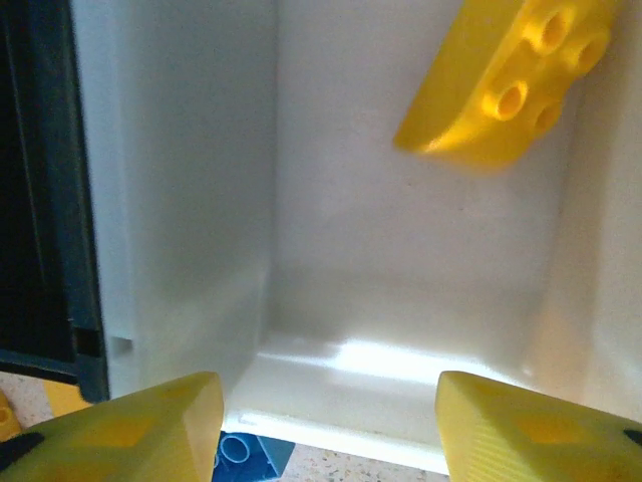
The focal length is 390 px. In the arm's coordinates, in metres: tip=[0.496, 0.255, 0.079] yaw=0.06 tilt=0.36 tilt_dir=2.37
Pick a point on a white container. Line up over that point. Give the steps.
White container: at (401, 261)
Spot straight below the gripper: (366, 304)
Gap right in the picture ≈ 0.012 m
Gap up in the picture ≈ 0.017 m
Picture right, in the arm's axes = (cos(yaw), sin(yaw)) = (cos(0.06), sin(0.06)) = (0.998, 0.060)
Picture up, in the arm's axes = (-sin(yaw), cos(yaw)) = (-0.060, 0.998)
Move = gap right × picture right + gap up × picture up = 0.012 × (0.998, 0.060) + 0.017 × (-0.060, 0.998) = (0.011, 0.018) m
Target = tip + move = (0.496, 0.255) + (0.011, 0.018) = (0.507, 0.273) m
Distance to move = √(0.011² + 0.018²) = 0.021 m
Already lined up (within 0.02 m)? 0.021 ≥ 0.02, so no
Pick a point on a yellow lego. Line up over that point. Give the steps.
Yellow lego: at (512, 84)
Spot straight below the gripper: (366, 304)
Gap right in the picture ≈ 0.041 m
Gap up in the picture ≈ 0.073 m
Picture right, in the arm's axes = (cos(yaw), sin(yaw)) = (cos(0.06), sin(0.06)) = (0.998, 0.060)
Picture up, in the arm's axes = (-sin(yaw), cos(yaw)) = (-0.060, 0.998)
Move = gap right × picture right + gap up × picture up = 0.041 × (0.998, 0.060) + 0.073 × (-0.060, 0.998) = (0.037, 0.075) m
Target = tip + move = (0.496, 0.255) + (0.037, 0.075) = (0.533, 0.330) m
Distance to move = √(0.037² + 0.075²) = 0.084 m
Already lined up (within 0.02 m)? 0.084 ≥ 0.02, so no
